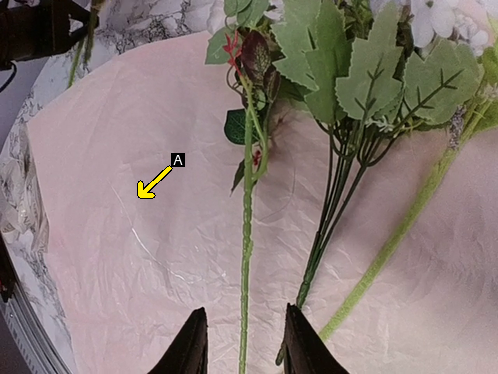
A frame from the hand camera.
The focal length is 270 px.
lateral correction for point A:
left
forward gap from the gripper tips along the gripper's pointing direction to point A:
140 mm
